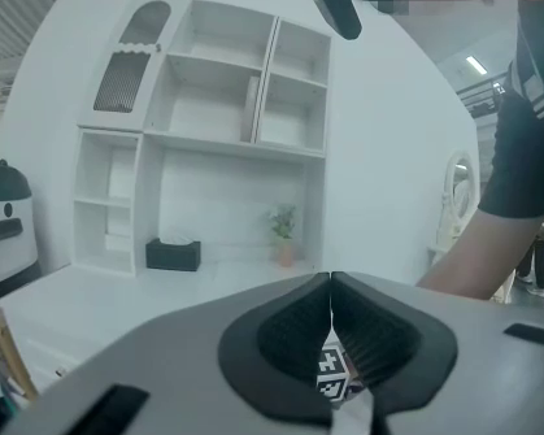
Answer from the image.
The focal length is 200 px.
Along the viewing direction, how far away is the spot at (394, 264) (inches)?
approximately 48 inches

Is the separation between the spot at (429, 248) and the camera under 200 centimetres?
yes

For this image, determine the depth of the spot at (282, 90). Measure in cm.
approximately 81 centimetres

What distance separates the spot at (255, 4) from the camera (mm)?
approximately 795 millimetres

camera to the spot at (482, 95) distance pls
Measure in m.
approximately 1.89 metres

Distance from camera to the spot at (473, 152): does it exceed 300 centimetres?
no

